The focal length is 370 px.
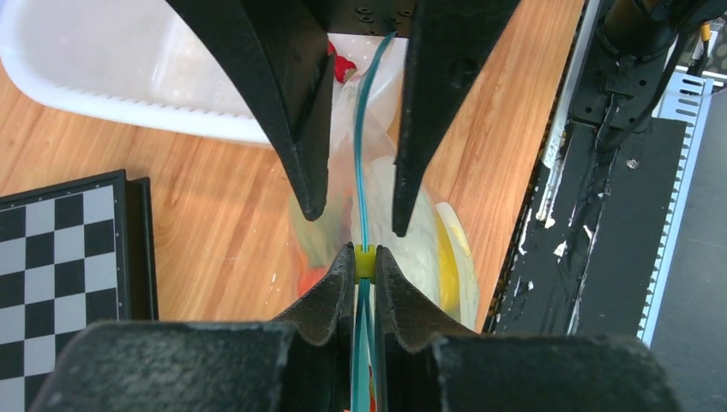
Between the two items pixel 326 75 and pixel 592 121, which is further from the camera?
pixel 592 121

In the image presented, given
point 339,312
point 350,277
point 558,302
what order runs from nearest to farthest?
point 339,312, point 350,277, point 558,302

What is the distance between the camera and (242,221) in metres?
0.400

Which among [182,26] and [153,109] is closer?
[153,109]

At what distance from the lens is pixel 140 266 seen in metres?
0.392

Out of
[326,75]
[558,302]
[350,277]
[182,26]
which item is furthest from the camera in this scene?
[182,26]

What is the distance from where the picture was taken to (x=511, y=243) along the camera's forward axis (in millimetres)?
360

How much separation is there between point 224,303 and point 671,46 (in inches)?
20.28

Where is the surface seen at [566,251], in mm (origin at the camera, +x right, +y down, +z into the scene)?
(185, 40, 347)

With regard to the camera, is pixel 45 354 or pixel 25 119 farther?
pixel 25 119

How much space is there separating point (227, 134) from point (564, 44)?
346mm

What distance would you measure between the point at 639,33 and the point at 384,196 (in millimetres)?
311

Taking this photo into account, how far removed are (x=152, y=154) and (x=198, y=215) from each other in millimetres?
99

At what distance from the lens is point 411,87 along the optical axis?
98 mm

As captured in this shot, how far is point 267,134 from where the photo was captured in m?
0.121

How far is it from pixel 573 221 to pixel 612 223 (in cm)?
3.4

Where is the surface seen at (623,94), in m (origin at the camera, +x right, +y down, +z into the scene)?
(0.244, -0.110, 0.353)

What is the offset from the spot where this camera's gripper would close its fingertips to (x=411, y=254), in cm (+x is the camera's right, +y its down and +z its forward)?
(2.2, 0.5, 3.5)

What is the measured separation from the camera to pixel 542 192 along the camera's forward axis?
14.15 inches

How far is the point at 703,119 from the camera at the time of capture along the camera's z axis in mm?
347

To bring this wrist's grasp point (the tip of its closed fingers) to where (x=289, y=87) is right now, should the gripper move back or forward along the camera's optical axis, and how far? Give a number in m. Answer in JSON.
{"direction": "back", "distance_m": 0.039}

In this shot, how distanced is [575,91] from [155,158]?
18.22 inches

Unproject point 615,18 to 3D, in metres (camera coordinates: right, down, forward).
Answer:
(0.228, -0.177, 0.339)

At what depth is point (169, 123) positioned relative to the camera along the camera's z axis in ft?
0.850

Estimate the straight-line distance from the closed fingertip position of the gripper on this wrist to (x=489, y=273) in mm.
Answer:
239

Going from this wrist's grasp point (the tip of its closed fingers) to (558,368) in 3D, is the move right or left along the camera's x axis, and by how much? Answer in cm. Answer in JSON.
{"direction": "right", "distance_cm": 1.8}

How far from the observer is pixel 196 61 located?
0.438 meters
